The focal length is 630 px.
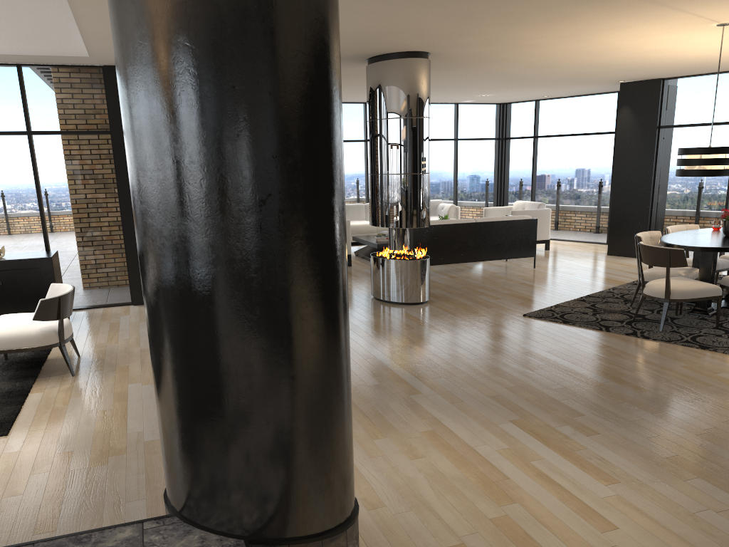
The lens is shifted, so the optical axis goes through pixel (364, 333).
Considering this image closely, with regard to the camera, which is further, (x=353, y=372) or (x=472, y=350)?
(x=472, y=350)

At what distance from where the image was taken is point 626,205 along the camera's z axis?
403 inches

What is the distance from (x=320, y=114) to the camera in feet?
6.85

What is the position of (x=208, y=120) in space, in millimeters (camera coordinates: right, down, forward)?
(-508, -694, 2041)

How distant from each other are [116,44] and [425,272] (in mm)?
5314

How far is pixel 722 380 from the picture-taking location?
4.64 metres

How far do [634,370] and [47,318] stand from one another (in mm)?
4601

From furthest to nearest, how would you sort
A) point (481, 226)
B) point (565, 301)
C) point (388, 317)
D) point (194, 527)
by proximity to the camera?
point (481, 226), point (565, 301), point (388, 317), point (194, 527)

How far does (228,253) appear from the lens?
215 cm

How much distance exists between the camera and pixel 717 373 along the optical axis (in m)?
4.80

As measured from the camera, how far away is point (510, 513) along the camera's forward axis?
2.97 m

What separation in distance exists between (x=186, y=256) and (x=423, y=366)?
318cm

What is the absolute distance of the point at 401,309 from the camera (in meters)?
7.15

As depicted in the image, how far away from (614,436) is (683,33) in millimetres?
4452

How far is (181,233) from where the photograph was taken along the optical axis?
2.19 metres

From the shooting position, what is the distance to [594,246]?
11794 mm

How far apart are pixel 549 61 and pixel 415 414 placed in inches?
214

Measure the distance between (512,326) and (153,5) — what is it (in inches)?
193

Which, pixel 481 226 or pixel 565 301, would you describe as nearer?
pixel 565 301

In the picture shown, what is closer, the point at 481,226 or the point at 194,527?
the point at 194,527

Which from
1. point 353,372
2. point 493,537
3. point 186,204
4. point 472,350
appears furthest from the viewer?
point 472,350

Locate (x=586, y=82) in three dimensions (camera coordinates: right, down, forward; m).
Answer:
(3.49, -3.93, 9.86)

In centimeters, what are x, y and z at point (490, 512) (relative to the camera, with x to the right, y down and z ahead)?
(60, 85, 299)
